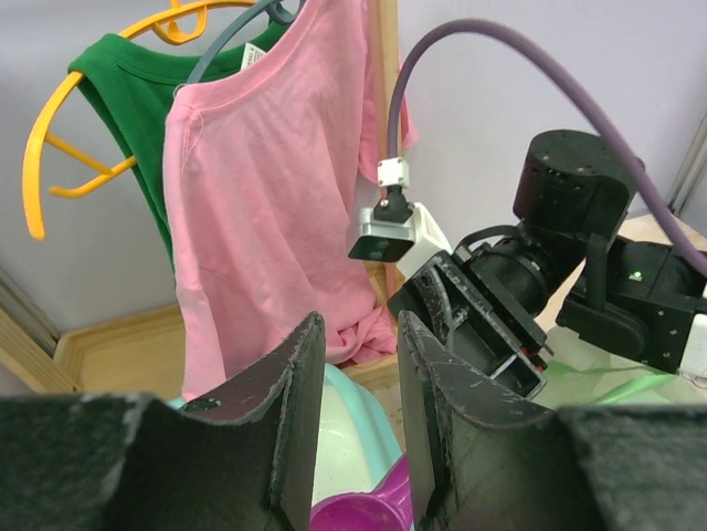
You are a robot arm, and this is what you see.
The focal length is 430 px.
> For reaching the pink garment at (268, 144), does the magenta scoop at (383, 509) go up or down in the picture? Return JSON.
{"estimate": "up"}
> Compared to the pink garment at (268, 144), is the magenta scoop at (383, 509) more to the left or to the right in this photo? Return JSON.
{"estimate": "right"}
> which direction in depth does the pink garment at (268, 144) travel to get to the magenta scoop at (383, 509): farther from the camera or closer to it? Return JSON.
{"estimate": "closer"}
